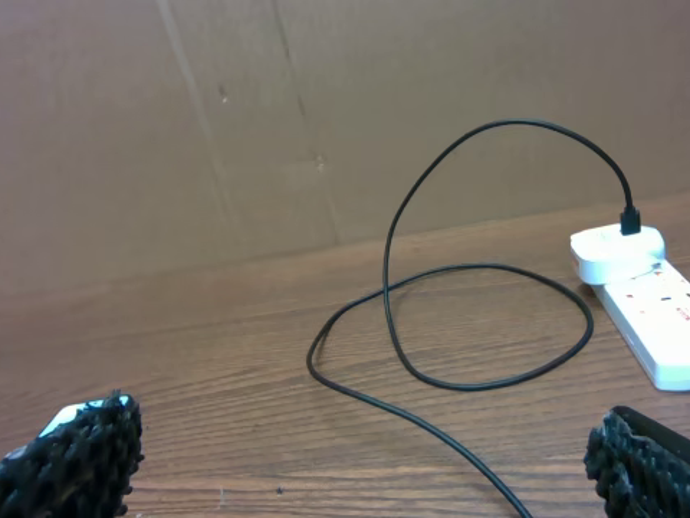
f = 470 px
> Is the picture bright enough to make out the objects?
Yes, it is clearly lit
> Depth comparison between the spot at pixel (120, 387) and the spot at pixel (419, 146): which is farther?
The spot at pixel (419, 146).
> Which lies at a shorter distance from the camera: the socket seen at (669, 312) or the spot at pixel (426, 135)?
the socket seen at (669, 312)
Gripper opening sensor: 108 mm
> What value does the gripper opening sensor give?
108 mm
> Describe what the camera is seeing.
A thin cable lies in loops across a wooden surface and rises in an arc to a plug on a power strip at the right. A plain panel stands behind the surface. Dark, bumpy gripper fingers show at the lower left and lower right corners.
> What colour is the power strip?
White
